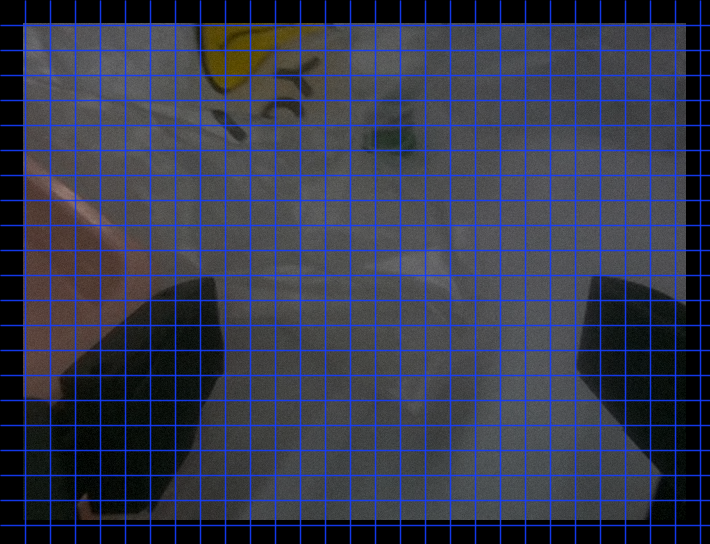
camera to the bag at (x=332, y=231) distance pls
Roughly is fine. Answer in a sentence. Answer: As far as I can tell, the bag at (x=332, y=231) is 0.23 meters from the camera.
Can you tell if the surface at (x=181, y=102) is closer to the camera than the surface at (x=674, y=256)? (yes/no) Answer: No
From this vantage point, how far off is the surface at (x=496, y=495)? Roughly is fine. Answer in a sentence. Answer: The estimated depth of the surface at (x=496, y=495) from the camera is 0.15 meters.
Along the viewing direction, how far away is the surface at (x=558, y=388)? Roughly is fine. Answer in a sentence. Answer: The distance from the camera to the surface at (x=558, y=388) is 0.18 meters.
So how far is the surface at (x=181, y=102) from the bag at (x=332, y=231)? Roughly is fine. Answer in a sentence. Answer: The real-world distance between the surface at (x=181, y=102) and the bag at (x=332, y=231) is approximately 0.13 meters.
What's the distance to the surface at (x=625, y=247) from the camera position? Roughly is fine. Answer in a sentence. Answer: The surface at (x=625, y=247) appears at a camera distance of 0.22 meters.
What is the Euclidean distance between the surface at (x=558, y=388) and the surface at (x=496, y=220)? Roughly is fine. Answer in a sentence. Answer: Measured in 3D, the distance from the surface at (x=558, y=388) to the surface at (x=496, y=220) is 0.09 meters.
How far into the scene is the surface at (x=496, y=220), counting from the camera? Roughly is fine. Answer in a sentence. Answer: The estimated depth of the surface at (x=496, y=220) from the camera is 0.24 meters.
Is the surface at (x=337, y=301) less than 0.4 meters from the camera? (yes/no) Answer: Yes
